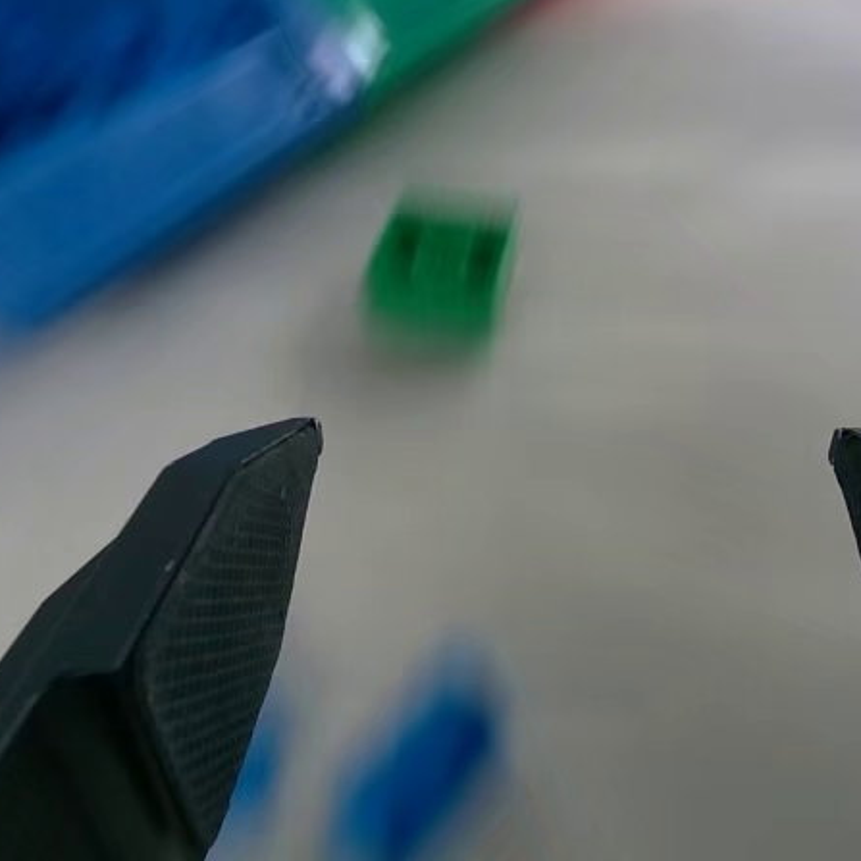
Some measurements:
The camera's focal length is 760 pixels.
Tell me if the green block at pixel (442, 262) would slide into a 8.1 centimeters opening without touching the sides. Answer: yes
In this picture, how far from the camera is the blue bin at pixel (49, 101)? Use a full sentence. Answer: The estimated depth of the blue bin at pixel (49, 101) from the camera is 24.1 centimeters.
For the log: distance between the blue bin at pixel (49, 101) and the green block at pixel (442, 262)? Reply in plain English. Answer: Straight-line distance, the blue bin at pixel (49, 101) to the green block at pixel (442, 262): 15.2 centimeters.
